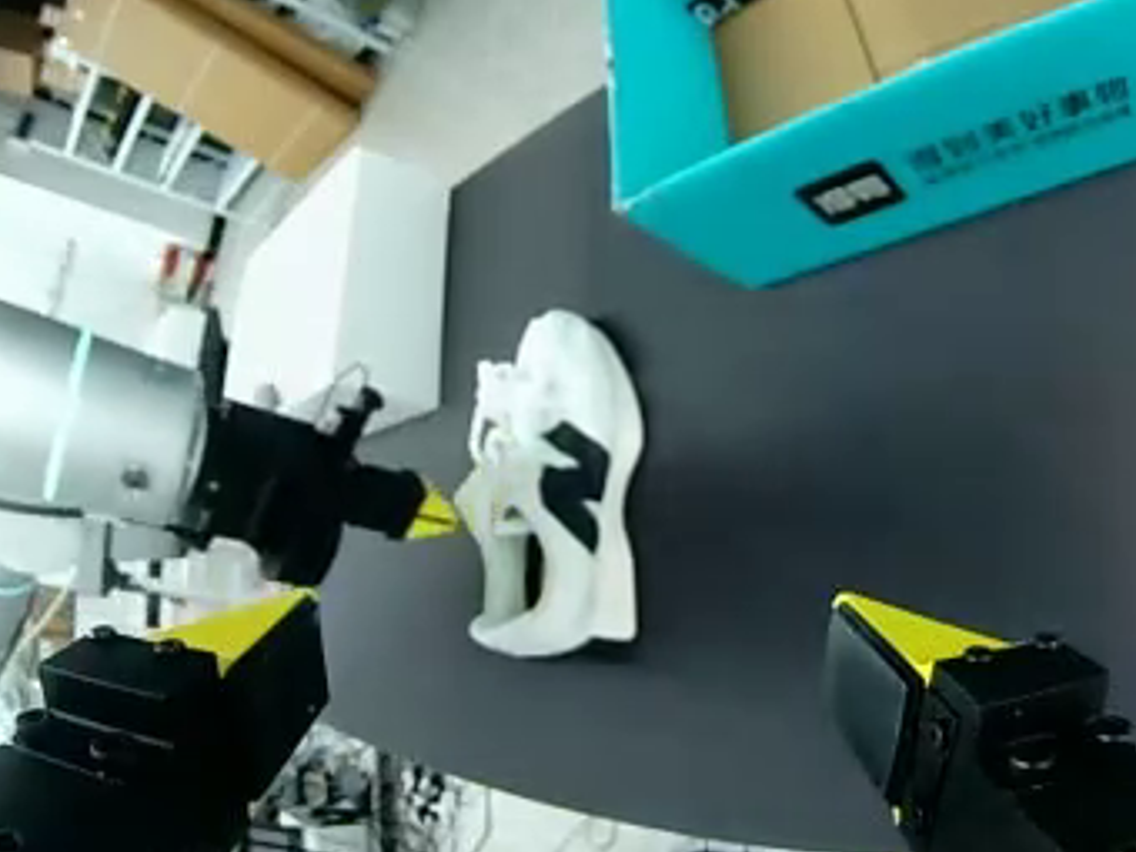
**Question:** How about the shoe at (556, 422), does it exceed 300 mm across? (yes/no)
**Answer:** no

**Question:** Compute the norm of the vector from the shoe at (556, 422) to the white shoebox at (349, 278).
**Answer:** 332 mm

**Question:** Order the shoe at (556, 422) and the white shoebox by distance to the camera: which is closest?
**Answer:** The shoe is closer.

